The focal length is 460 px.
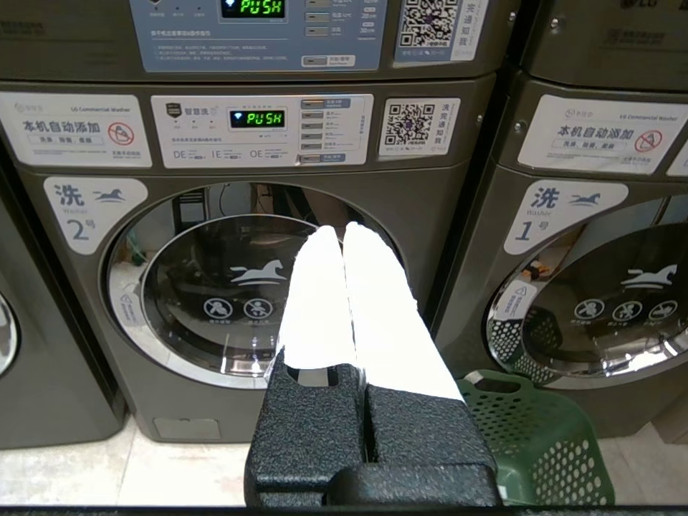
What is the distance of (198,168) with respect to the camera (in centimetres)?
63.5

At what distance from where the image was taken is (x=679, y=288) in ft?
3.038

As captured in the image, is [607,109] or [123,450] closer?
[607,109]

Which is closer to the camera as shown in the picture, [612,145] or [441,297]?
[612,145]

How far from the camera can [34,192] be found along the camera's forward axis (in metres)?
0.643

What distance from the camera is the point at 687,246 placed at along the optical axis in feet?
2.765

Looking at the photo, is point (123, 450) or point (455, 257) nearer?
point (455, 257)

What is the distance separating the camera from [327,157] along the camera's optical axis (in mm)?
654

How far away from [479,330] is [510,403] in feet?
0.886

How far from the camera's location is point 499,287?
871 millimetres

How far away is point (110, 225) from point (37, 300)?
27.9 centimetres

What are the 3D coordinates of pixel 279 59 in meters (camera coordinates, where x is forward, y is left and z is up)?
(0.545, 0.076, 0.233)

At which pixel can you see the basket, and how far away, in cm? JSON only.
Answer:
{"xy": [542, 437], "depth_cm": 116.2}

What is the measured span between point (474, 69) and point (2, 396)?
1.139m

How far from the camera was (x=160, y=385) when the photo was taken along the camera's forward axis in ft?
3.315

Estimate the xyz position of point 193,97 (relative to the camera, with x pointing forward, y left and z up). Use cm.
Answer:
(56.2, 18.6, 19.8)

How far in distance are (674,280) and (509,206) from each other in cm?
40.0

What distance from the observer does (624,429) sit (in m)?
1.337
